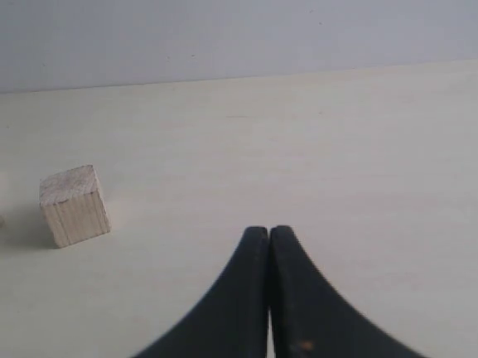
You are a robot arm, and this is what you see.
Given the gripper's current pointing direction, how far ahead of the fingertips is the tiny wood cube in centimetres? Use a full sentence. Along where the gripper points, the separation between its tips and the tiny wood cube is 22.8 centimetres.
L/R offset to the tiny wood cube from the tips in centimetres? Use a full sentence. Measured sideways from the fingers, the position of the tiny wood cube is 17.0 centimetres left.
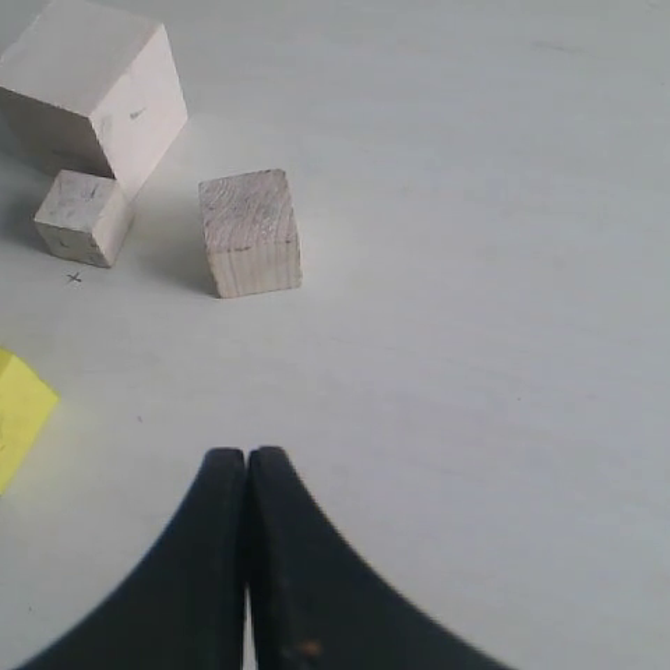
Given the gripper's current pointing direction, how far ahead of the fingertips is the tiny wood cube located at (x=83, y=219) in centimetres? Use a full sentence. Along where the gripper points, the separation between its tips and the tiny wood cube located at (x=83, y=219) is 28.5 centimetres.
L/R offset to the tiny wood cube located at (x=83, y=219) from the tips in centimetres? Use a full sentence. Measured sideways from the fingers, the position of the tiny wood cube located at (x=83, y=219) is 8.6 centimetres left.
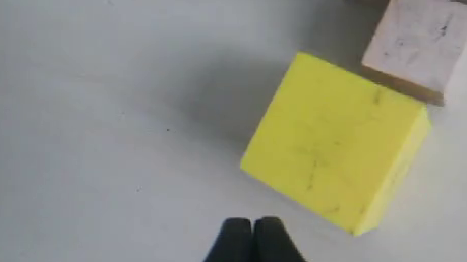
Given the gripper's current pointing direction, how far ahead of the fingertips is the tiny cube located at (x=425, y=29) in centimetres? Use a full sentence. Along where the gripper points, the separation between its tips and the tiny cube located at (x=425, y=29) is 12.2 centimetres.
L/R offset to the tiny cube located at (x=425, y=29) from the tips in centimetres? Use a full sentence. Measured sideways from the fingers, the position of the tiny cube located at (x=425, y=29) is 8.0 centimetres right.
